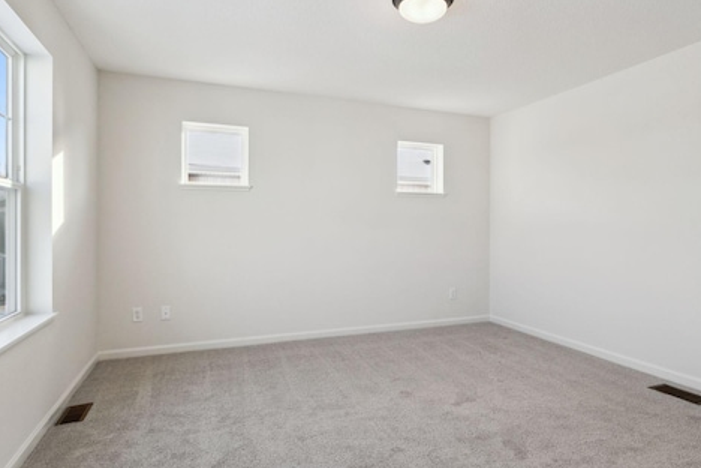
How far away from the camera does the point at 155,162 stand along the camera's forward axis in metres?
4.31

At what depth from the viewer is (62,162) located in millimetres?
3126

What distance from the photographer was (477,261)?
545 cm

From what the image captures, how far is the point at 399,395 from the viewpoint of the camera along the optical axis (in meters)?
3.19

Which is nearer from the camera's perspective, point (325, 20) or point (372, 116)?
point (325, 20)

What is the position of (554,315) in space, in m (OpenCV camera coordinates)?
(2.07, 0.82, 4.48)

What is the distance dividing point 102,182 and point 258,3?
91.2 inches

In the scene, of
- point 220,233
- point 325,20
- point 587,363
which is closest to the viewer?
point 325,20

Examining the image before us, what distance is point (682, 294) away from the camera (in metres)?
3.23

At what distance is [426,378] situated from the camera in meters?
3.51

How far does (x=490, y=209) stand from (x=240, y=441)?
3.98 metres

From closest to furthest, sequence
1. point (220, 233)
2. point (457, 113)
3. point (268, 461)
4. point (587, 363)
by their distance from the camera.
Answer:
1. point (268, 461)
2. point (587, 363)
3. point (220, 233)
4. point (457, 113)

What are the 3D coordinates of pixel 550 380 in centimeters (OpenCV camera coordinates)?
(152, 110, 338)

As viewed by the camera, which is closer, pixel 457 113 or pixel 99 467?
pixel 99 467

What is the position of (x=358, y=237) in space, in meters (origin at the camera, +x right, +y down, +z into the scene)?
(0.10, 0.03, 4.96)

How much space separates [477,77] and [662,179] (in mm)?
1740

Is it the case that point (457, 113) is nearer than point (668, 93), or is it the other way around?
point (668, 93)

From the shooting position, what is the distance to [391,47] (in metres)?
3.39

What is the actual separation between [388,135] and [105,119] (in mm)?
2688

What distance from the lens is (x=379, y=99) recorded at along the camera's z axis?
484cm

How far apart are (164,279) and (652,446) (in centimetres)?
393

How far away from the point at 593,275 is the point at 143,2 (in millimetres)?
4060

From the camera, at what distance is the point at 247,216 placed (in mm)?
4570
